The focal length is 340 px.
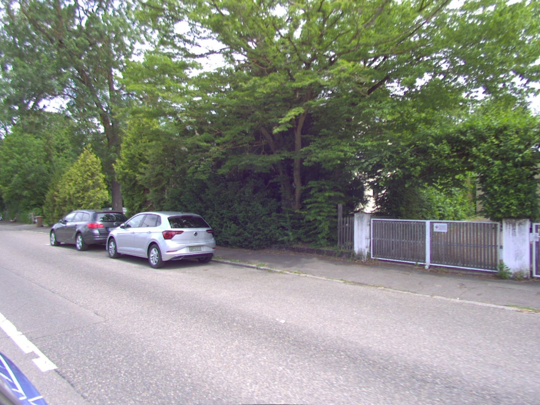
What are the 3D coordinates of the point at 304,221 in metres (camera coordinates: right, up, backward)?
(1.16, -0.62, -11.31)

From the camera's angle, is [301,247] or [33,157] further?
[33,157]

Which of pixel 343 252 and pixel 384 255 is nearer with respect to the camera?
pixel 384 255

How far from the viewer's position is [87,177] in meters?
22.8

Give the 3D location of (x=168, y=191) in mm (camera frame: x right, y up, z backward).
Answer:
(-4565, 489, -15295)

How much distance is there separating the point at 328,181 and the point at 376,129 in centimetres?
268

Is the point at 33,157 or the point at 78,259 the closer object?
the point at 78,259

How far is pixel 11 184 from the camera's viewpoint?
34226 mm

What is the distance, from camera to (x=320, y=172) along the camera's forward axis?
12.4m

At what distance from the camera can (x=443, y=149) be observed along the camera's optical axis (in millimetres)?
7508

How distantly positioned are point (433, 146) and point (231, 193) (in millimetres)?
6650

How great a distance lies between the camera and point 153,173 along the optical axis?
15.8m

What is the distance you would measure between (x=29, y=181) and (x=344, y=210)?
117 ft

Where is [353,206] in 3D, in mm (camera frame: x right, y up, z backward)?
(3234, -140, -13007)

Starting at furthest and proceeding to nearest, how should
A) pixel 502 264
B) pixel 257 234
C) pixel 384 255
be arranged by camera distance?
pixel 257 234
pixel 384 255
pixel 502 264

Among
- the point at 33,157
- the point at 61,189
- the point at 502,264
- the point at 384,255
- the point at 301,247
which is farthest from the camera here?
the point at 33,157

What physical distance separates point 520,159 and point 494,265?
2265 millimetres

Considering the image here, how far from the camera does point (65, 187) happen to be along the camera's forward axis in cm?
2551

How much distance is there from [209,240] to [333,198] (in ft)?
12.9

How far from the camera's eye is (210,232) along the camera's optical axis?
9256mm

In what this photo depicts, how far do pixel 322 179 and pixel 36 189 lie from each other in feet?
121

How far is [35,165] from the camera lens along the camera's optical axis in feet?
114

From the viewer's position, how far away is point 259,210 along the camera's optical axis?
37.6 ft
